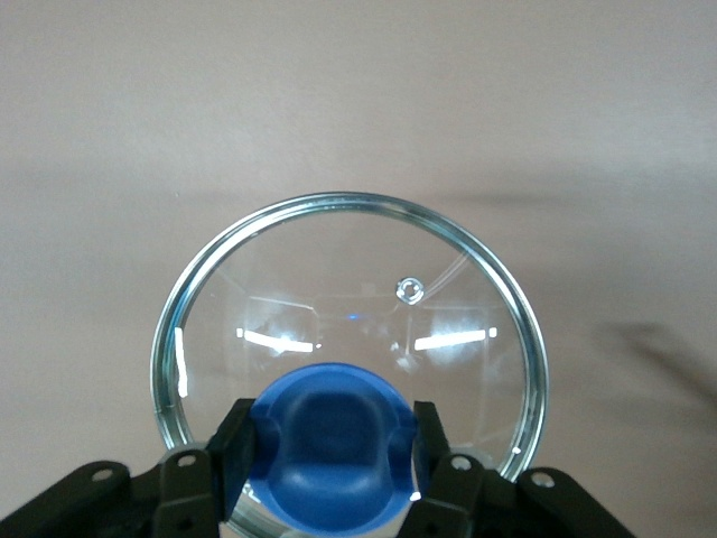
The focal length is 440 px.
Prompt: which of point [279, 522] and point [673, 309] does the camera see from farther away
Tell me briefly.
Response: Of point [279, 522] and point [673, 309], the camera is farther from point [673, 309].

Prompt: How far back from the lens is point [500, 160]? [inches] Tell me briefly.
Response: Relative to the camera, point [500, 160] sits at a depth of 14.5 inches.

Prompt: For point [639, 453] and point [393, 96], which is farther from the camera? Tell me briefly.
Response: For point [639, 453] versus point [393, 96], the deeper object is point [639, 453].

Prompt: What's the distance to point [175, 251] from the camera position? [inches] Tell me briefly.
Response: The estimated depth of point [175, 251] from the camera is 16.4 inches.

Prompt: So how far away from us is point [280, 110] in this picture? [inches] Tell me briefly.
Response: Point [280, 110] lies at roughly 14.8 inches from the camera.

